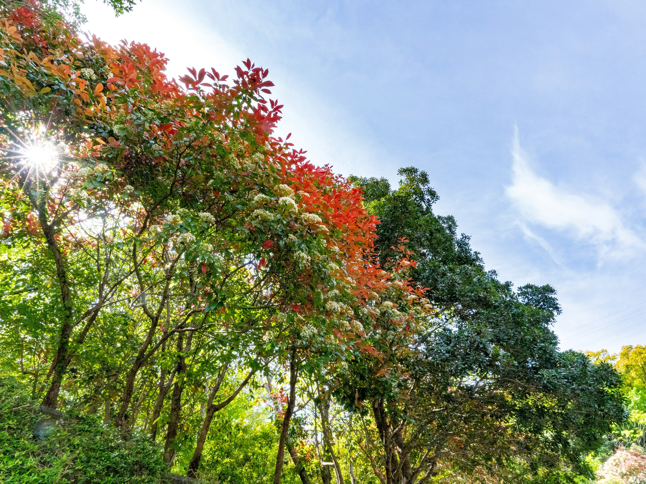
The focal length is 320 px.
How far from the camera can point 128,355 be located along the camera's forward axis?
17.4ft

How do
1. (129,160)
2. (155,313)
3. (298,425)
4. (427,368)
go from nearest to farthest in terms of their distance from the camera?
1. (129,160)
2. (155,313)
3. (427,368)
4. (298,425)

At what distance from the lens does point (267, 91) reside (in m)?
3.01

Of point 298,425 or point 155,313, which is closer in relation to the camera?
point 155,313

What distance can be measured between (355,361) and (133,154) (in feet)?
14.3

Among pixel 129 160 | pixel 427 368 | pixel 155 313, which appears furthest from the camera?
pixel 427 368

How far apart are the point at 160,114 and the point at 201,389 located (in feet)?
19.5

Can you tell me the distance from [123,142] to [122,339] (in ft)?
12.1

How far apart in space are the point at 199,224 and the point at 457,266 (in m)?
6.38

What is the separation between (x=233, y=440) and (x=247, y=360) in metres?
5.36

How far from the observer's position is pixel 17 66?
2677 mm

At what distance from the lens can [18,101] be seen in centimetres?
266

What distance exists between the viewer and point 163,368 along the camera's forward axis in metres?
4.95

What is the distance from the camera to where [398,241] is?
7809mm

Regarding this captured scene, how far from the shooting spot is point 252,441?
27.2ft

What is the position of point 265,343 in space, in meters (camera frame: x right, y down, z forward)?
(-0.67, 1.19, 3.74)

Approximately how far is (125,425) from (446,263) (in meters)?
7.26

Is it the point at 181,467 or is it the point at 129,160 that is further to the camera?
the point at 181,467

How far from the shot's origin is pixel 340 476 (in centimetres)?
736

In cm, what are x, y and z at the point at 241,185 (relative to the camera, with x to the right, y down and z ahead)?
(-83, -58, 326)

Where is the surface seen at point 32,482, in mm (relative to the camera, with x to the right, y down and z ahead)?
(-1840, 1526, 2008)

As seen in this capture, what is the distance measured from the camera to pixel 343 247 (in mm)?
4034
